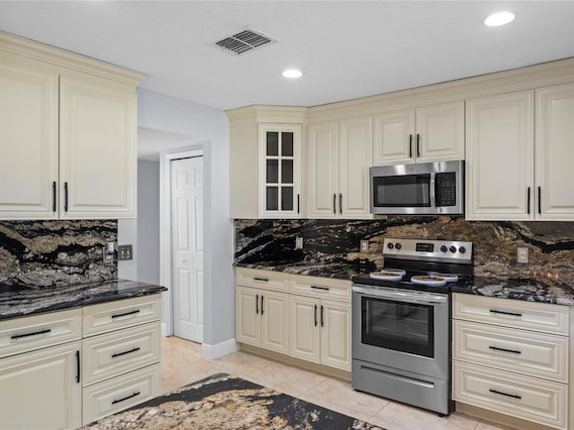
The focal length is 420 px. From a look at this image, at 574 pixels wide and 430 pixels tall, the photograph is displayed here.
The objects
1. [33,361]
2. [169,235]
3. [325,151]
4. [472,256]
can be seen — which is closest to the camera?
[33,361]

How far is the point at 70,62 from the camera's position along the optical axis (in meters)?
2.69

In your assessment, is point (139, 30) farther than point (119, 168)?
No

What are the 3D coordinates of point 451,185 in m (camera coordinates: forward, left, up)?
(3.15, -1.26, 0.23)

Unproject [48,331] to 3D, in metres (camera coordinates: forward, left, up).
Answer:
(2.32, 1.31, -0.64)

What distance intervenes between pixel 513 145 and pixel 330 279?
1.71 metres

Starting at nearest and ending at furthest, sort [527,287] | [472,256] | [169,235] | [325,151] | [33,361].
1. [33,361]
2. [527,287]
3. [472,256]
4. [325,151]
5. [169,235]

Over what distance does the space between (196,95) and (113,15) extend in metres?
1.41

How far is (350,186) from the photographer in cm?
376

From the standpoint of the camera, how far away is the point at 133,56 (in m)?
2.70

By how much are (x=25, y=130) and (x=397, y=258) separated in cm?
294

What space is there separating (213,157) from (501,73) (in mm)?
2553

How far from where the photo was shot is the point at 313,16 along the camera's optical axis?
84.6 inches

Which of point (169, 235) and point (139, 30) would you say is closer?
point (139, 30)

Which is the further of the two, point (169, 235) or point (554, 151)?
point (169, 235)

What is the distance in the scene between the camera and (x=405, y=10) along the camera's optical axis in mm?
2064

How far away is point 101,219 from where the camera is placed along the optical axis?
3.06 metres

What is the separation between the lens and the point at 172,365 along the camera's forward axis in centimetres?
389

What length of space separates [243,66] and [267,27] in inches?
24.4

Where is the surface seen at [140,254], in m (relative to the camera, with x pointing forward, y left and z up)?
(5.94, 2.07, -0.56)

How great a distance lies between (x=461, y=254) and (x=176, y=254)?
308 centimetres

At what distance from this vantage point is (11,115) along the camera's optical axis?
95.9 inches

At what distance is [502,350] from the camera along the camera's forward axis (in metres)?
2.65
